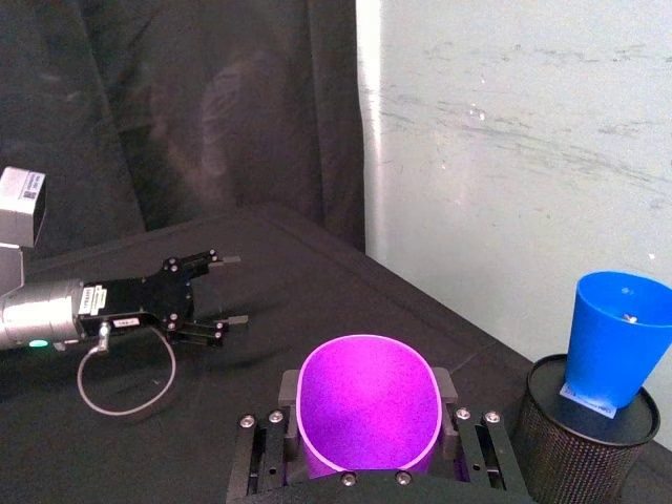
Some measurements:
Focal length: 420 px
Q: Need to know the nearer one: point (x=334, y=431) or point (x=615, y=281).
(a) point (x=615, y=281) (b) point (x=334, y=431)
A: (b) point (x=334, y=431)
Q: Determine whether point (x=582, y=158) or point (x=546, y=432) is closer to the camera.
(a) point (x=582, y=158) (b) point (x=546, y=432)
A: (b) point (x=546, y=432)
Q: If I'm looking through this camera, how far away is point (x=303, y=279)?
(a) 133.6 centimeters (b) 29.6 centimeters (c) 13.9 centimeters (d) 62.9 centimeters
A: (d) 62.9 centimeters
